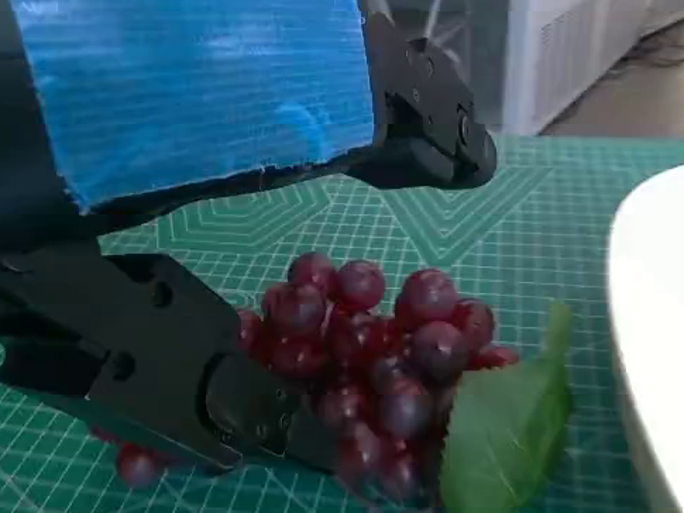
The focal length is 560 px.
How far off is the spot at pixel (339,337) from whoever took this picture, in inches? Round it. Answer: roughly 7 inches
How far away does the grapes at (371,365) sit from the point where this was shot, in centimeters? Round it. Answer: roughly 18 centimeters
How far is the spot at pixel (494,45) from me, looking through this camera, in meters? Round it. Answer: roughly 1.65 meters
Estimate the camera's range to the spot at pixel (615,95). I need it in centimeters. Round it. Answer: roughly 226 centimeters
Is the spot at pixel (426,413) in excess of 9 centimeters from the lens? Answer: yes
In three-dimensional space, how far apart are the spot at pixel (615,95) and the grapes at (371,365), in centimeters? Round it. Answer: roughly 249 centimeters
